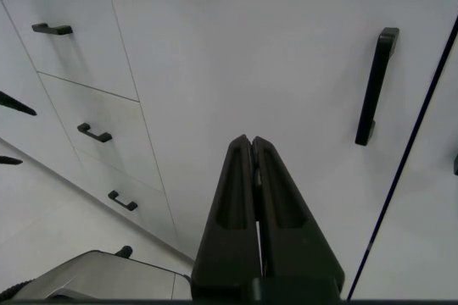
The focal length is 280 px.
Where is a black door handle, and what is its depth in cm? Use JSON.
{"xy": [388, 35], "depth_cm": 20.0}
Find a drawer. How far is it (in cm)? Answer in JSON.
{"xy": [111, 113], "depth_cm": 54.6}
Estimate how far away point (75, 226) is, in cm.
92.9
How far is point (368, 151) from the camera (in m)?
0.283
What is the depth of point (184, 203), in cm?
57.0
